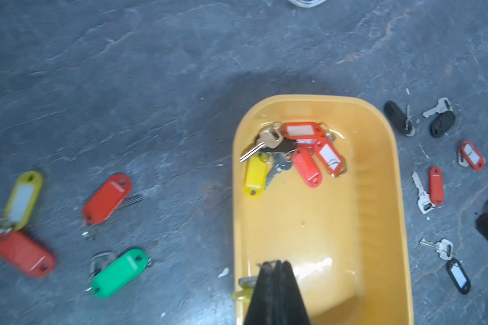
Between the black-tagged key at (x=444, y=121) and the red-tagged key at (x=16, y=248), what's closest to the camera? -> the red-tagged key
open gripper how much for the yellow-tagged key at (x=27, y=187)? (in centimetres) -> 2.2 cm
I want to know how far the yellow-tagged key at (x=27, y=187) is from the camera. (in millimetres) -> 207 mm
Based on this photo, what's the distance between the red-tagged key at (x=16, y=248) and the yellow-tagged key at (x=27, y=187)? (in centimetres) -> 4.8 cm
